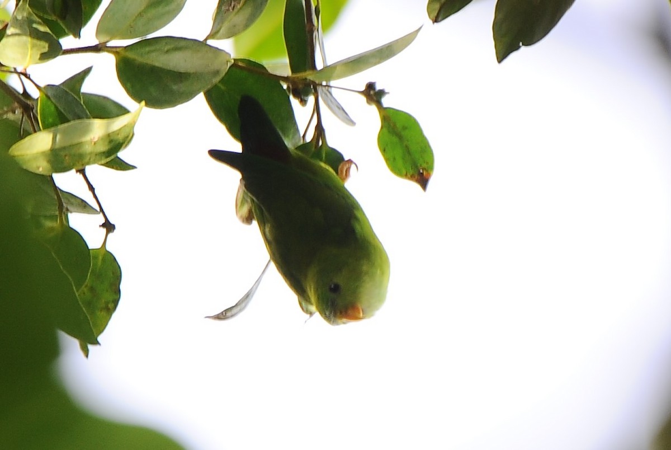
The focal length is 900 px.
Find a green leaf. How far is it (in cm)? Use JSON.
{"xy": [74, 144], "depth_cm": 36.3}
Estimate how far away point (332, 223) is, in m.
0.484
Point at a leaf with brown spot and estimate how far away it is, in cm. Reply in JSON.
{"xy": [101, 289], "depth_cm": 42.8}
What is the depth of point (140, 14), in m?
0.393
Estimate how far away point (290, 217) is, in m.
0.474
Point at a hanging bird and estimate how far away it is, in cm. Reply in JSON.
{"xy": [308, 223], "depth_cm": 48.8}
